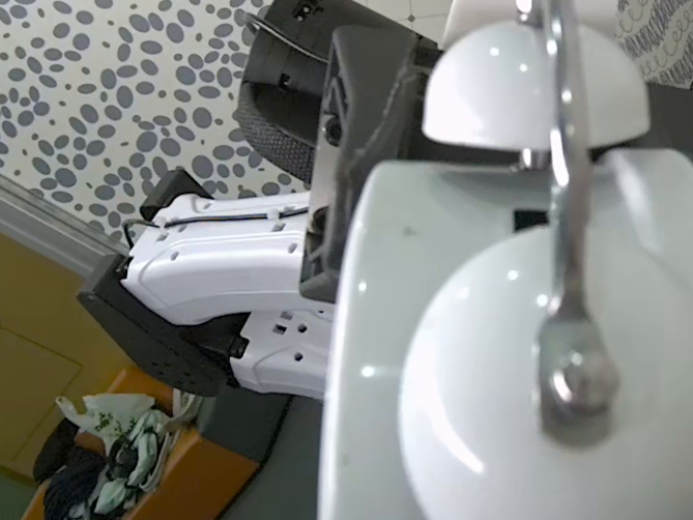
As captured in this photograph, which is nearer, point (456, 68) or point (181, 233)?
point (456, 68)

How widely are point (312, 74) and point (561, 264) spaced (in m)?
0.202

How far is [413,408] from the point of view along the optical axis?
0.074m

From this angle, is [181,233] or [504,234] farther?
[181,233]

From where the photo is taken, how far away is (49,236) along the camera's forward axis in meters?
0.776

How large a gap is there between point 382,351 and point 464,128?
0.032 metres

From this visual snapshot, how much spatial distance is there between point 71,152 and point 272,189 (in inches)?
7.01

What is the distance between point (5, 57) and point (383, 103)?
0.657 metres

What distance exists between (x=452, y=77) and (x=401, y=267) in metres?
0.029

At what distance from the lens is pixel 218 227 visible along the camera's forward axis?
0.420 metres

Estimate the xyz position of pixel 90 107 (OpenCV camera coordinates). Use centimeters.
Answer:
(-22.2, -13.6, 72.6)

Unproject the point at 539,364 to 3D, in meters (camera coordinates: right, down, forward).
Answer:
(0.019, 0.009, 0.067)

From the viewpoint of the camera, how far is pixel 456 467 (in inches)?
2.74

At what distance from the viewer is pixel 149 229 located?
17.95 inches

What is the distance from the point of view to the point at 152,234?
0.451m

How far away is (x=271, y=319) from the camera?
48.8cm

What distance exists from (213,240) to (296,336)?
0.332ft

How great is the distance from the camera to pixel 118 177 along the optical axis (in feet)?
2.493

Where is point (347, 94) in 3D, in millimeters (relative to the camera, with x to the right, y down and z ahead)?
(1, -32, 145)

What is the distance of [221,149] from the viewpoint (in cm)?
73.9
